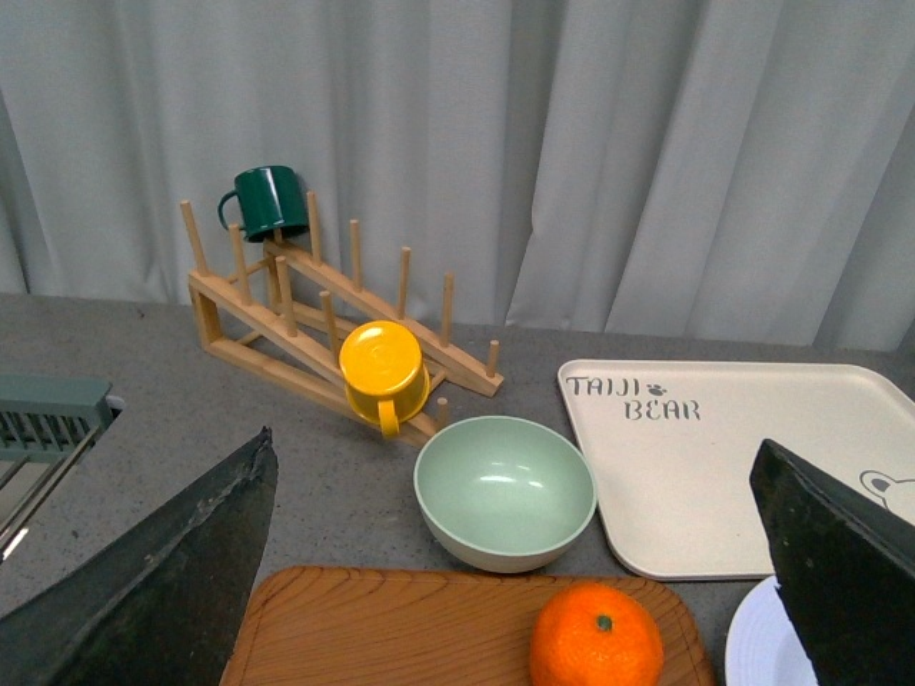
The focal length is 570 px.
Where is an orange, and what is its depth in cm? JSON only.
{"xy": [596, 638], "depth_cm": 30.3}
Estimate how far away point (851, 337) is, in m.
0.74
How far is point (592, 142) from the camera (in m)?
0.59
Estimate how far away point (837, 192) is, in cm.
62.6
